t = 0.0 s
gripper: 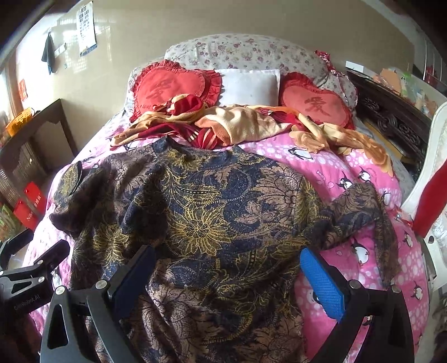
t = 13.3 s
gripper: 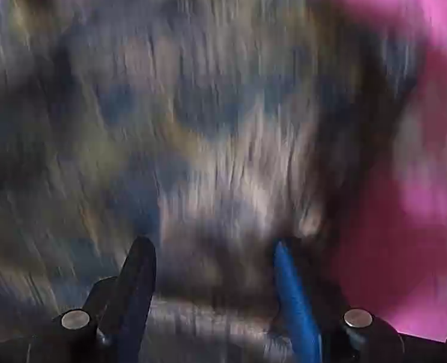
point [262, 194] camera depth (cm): 13.2
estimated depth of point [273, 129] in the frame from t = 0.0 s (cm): 37.8
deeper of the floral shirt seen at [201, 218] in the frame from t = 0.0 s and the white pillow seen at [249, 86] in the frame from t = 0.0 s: white pillow
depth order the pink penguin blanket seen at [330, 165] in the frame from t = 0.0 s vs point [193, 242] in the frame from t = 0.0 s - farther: pink penguin blanket seen at [330, 165] in the frame from t = 0.0 s
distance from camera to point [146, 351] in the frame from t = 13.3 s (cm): 13.9
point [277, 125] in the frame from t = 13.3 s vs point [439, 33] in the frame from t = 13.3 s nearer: point [277, 125] in the frame from t = 13.3 s
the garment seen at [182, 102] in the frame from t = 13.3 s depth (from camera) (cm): 15.7
